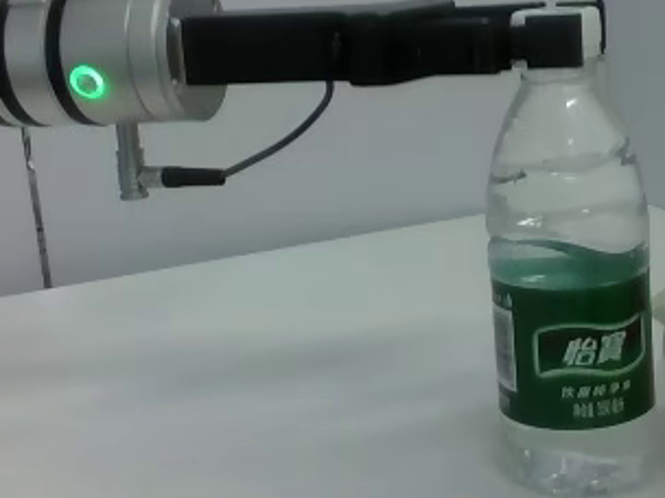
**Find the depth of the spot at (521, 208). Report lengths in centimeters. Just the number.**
46.6

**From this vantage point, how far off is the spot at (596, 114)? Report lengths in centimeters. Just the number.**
46.4

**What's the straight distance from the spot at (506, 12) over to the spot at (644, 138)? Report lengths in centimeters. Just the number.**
47.2

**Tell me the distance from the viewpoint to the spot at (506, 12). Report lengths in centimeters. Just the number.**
46.7

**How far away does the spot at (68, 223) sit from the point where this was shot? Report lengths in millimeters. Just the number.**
881

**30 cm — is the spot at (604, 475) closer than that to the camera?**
No.

